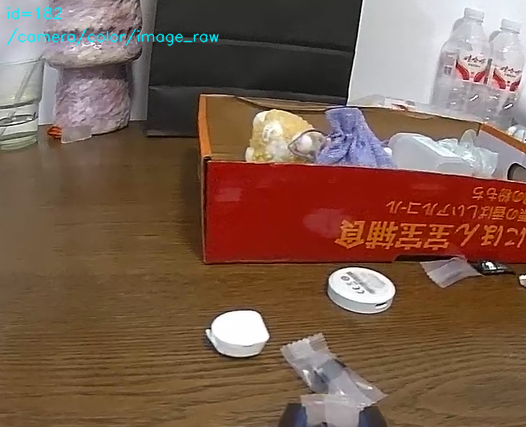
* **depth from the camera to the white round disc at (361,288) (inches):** 11.3
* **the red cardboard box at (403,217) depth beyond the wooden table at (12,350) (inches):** 3.8
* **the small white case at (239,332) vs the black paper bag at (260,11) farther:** black paper bag
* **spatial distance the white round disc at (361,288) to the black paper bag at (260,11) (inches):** 16.7
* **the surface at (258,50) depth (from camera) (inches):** 23.5
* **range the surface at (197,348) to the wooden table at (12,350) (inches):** 4.0
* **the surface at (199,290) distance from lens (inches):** 11.4
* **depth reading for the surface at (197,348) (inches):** 9.4
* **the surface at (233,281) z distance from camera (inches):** 11.9
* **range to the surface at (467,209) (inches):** 12.8
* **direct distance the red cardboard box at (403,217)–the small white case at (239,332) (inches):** 5.9
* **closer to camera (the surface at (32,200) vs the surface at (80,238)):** surface at (80,238)
